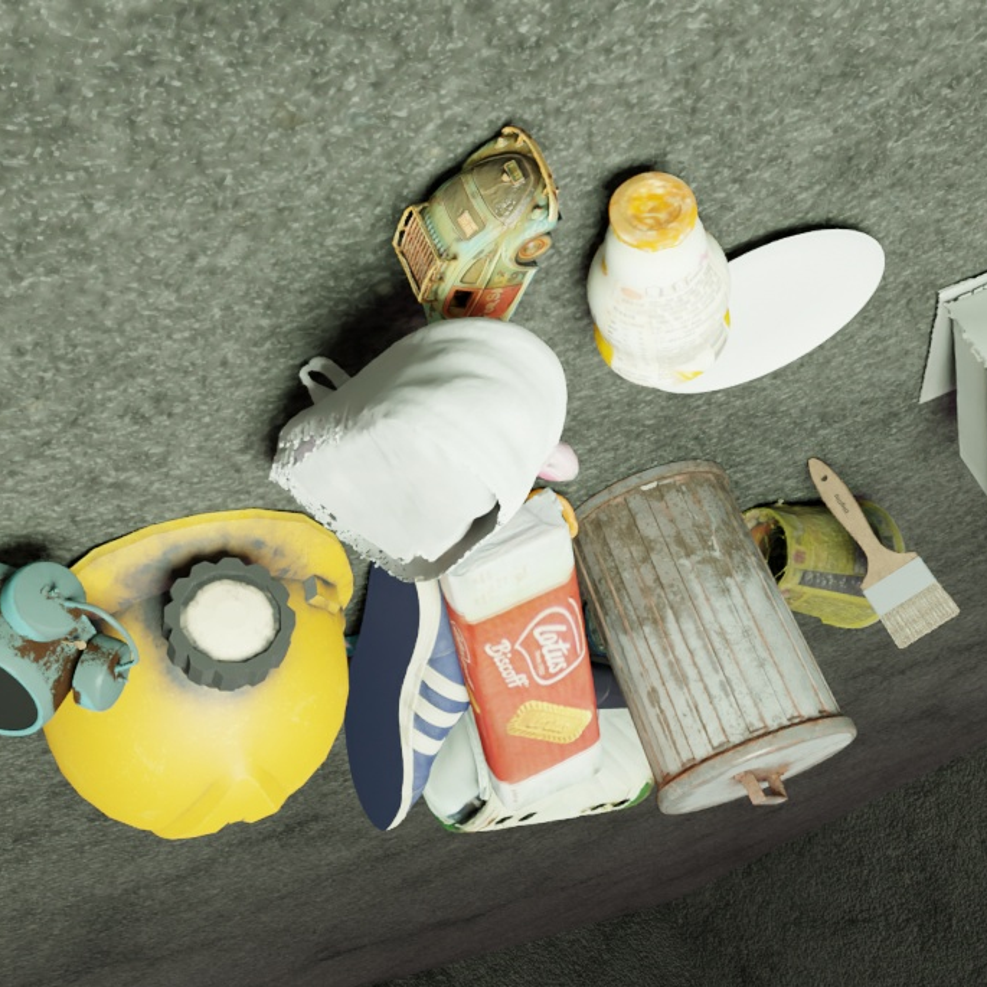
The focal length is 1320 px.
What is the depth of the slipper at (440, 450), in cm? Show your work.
Opposite edges: (273, 457), (575, 457)
True size parallel to the image plane: about 13.1 cm
Apparent size = 575 - 273 = 302 px
Depth = focal length * true size / apparent size = 1320 * 13.1 / 302 = 57.3 cm
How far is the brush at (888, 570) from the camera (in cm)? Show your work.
Opposite edges: (813, 457), (926, 634)
True size parallel to the image plane: about 14.2 cm
Apparent size = sqrt((926 - 813)^2 + (634 - 457)^2) = 210 px
Depth = focal length * true size / apparent size = 1320 * 14.2 / 210 = 89.3 cm
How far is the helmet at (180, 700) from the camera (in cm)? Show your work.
Opposite edges: (199, 514), (199, 836)
True size parallel to the image plane: about 18.8 cm
Apparent size = 836 - 514 = 322 px
Depth = focal length * true size / apparent size = 1320 * 18.8 / 322 = 77.1 cm
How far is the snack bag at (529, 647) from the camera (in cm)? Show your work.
Opposite edges: (501, 525), (566, 786)
True size parallel to the image plane: about 16.3 cm
Apparent size = sqrt((566 - 501)^2 + (786 - 525)^2) = 269 px
Depth = focal length * true size / apparent size = 1320 * 16.3 / 269 = 80.0 cm
